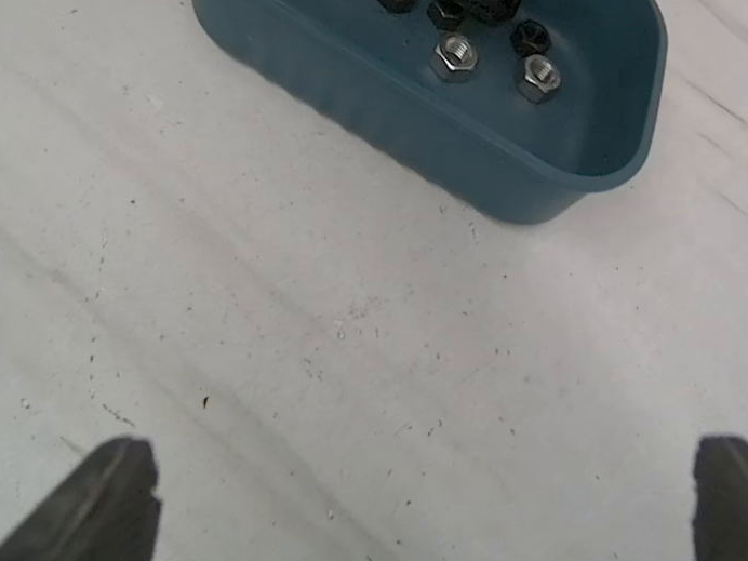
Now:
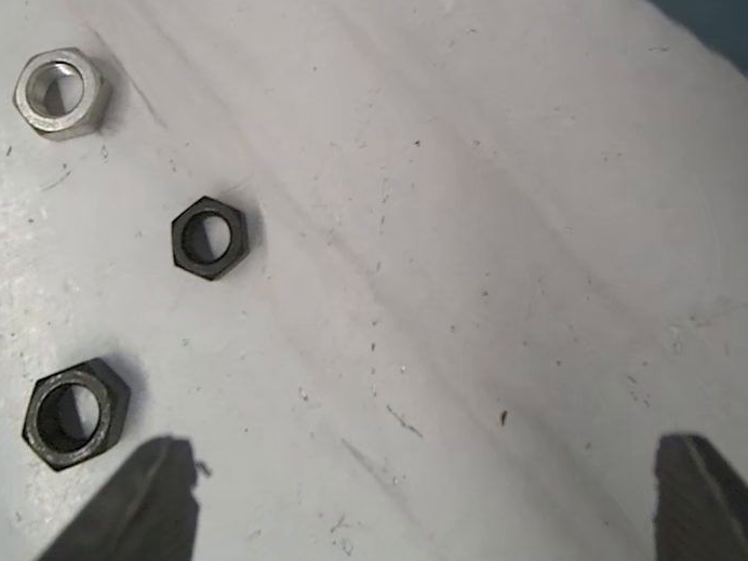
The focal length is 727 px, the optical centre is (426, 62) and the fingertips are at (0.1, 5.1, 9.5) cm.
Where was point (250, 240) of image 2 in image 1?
out of view
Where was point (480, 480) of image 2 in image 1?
[185, 455]
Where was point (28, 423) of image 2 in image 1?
out of view
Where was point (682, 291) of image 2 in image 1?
[342, 294]
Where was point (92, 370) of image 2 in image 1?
out of view
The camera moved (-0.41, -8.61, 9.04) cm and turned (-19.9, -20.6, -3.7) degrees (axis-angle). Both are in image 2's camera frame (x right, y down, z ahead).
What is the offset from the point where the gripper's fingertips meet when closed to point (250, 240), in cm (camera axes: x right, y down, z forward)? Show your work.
Same point in image 1: out of view, so can't triangulate
Estimated depth ≈ 22.5 cm
Right of the camera ≈ -5.4 cm
Down from the camera ≈ 5.1 cm
From the fingertips = (right, down, depth) − fingertips = (-5.4, 5.1, 22.5) − (0.1, 5.1, 9.5) = (-5.5, 0.0, 13.0) cm
Between the fingers? no
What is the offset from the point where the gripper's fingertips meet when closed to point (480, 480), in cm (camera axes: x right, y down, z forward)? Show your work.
Same point in image 1: (185, 455)
Lens distortion: small
Corrected for the turn = (185, 455) rotated by (19.9, 20.6, 3.7) degrees = (454, 152)
Parallax in y = 152 − 480 = -328 px
Pixels from centre = 152 − 62 = 90 px
Depth = (focal length × move down − pixels from centre × move ahead) / parallax = (727 × (-8.61) − 90 × 9.04) / (-328) = (-6259.47 − 813.6) / (-328) = -7073.07 / (-328) = 21.6 cm
Right of the camera ≈ 1.6 cm
Down from the camera ≈ 11.6 cm
From the fingertips = (right, down, depth) − fingertips = (1.6, 11.6, 21.6) − (0.1, 5.1, 9.5) = (1.5, 6.5, 12.1) cm
Between the fingers? no
